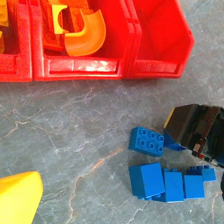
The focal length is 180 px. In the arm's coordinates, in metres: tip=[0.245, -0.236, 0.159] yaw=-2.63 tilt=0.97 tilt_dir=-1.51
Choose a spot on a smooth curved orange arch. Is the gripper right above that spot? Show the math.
Smooth curved orange arch: pixel (84, 34)
Going straight down, the gripper lands at: (63, 183)
Offset right in the picture ≈ -0.005 m (measured parallel to the ground, though from here the point appears right of the landing spot)
Offset up in the picture ≈ 0.187 m
Picture right, in the arm's axes = (cos(yaw), sin(yaw)) = (cos(-2.63), sin(-2.63)) = (-0.872, -0.490)
Picture up, in the arm's axes = (-sin(yaw), cos(yaw)) = (0.490, -0.872)
Move = offset right · picture right + offset up · picture up = -0.005 · (-0.872, -0.490) + 0.187 · (0.490, -0.872) = (0.096, -0.161) m
Target = tip + move = (0.245, -0.236) + (0.096, -0.161) = (0.341, -0.397) m
Distance to move = √(0.096² + (-0.161)²) = 0.187 m
Lined up (within 0.02 m)? 0.187 ≥ 0.02, so no
